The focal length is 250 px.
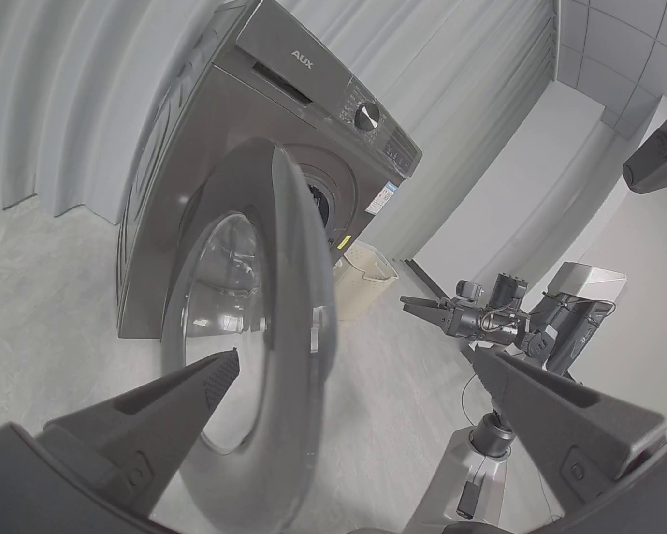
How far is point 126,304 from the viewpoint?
0.494m

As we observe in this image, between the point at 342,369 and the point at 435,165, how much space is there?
151.3 cm

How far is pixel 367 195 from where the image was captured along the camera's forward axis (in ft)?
2.173

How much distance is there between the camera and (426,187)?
1820 millimetres

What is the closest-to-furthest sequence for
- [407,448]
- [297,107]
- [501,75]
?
[297,107] < [407,448] < [501,75]

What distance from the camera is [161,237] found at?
0.427 m

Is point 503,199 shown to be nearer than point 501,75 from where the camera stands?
No

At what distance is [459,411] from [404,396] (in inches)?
18.85

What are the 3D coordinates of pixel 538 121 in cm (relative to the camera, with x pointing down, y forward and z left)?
(-152.7, 193.3, -227.4)

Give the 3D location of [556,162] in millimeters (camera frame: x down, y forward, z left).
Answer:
(-1031, 1929, -2390)

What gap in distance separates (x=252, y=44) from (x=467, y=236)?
9.049 ft

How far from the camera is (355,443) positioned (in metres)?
0.806

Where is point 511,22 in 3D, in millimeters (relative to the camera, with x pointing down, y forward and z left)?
(-1559, 907, -1170)

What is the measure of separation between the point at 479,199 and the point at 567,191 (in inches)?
40.40

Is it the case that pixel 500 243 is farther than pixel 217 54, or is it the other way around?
pixel 500 243

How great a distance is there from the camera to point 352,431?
2.759 ft

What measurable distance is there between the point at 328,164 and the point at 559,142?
299.7cm

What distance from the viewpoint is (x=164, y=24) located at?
414mm

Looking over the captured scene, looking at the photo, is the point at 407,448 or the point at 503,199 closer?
the point at 407,448

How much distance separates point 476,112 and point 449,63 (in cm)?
64.1

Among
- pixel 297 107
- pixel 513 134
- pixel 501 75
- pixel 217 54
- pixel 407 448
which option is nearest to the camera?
pixel 217 54

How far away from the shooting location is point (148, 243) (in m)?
0.421

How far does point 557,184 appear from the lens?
6.530 feet
